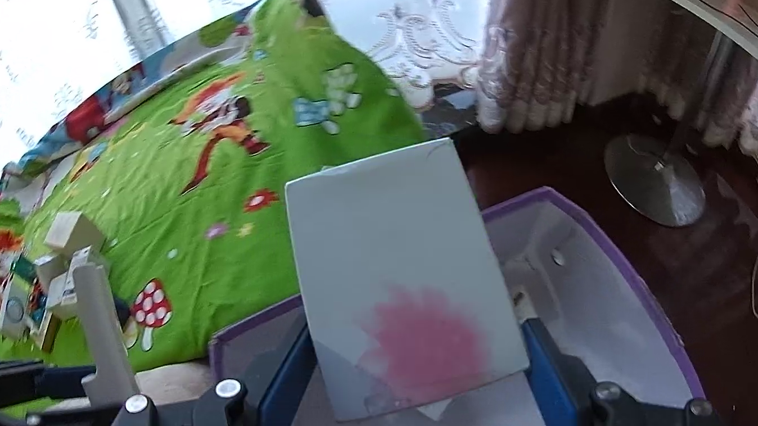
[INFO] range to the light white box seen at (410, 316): 4.2 inches.
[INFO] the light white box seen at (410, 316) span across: 2.5 inches.
